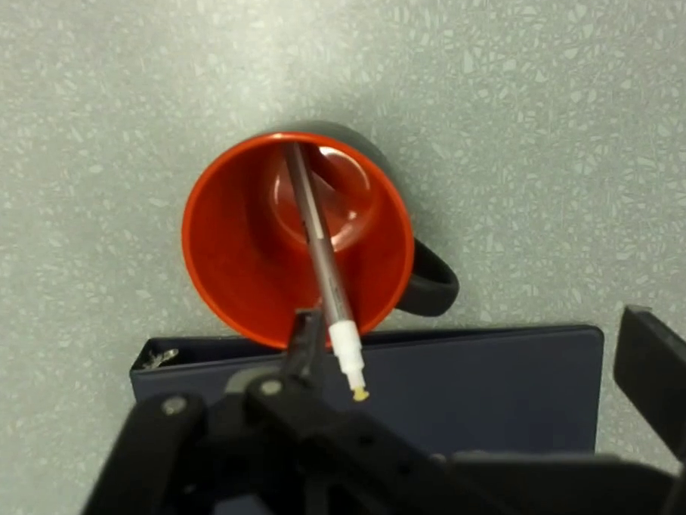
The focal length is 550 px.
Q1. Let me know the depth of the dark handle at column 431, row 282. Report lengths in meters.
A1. It's about 0.232 m away.

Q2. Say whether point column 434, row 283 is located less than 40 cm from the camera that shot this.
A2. Yes

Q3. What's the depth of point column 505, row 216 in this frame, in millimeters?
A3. 286 mm, roughly.

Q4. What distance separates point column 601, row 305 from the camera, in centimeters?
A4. I'd estimate 29.9 cm.

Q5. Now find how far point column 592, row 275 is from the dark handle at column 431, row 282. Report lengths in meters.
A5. About 0.115 m.

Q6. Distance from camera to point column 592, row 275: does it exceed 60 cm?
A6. No

